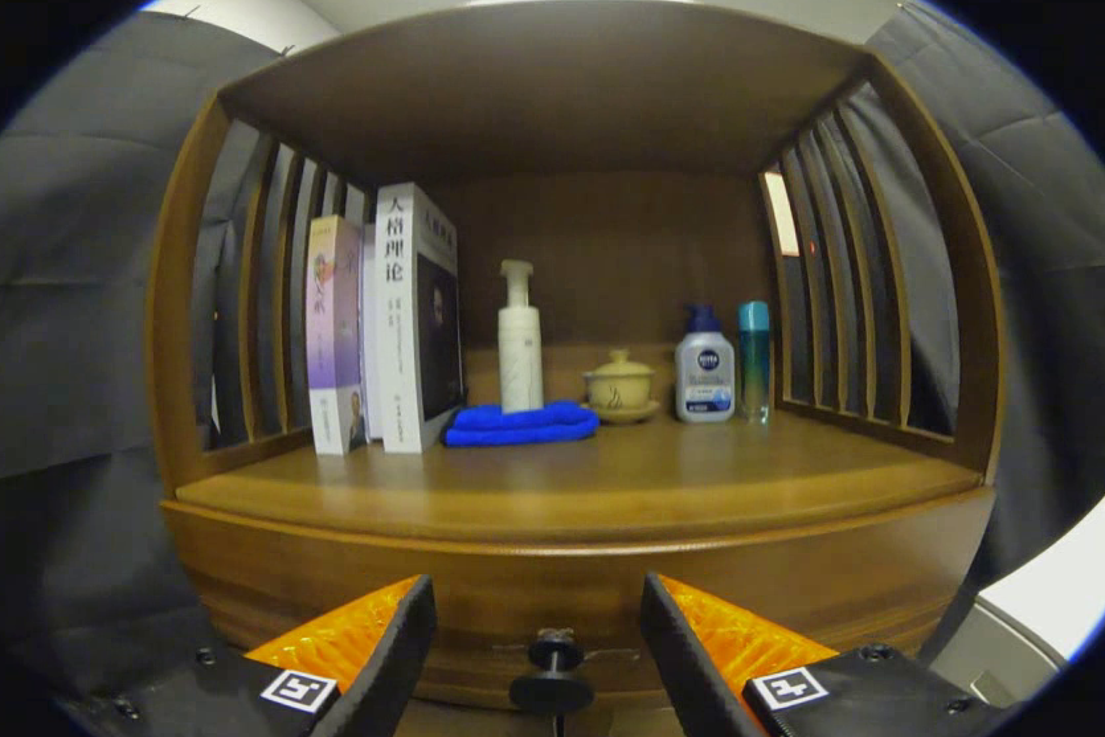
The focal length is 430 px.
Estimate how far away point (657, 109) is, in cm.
32.2
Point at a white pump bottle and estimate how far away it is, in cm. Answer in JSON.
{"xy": [520, 343], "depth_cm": 41.9}
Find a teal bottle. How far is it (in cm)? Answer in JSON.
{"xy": [753, 359], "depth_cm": 42.2}
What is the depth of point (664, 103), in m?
0.31
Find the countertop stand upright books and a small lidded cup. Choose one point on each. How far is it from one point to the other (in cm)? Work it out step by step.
Countertop stand upright books: pixel (389, 322), depth ≈ 33.5 cm
Small lidded cup: pixel (622, 385), depth ≈ 43.0 cm
Offset in the image plane ≈ 21.3 cm
Depth offset = 43.0 − 33.5 = 9.5 cm
Total distance = √(offset in the image plane² + depth offset²) = √(21.3² + 9.5²) = 23.3 cm
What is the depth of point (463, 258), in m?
0.51
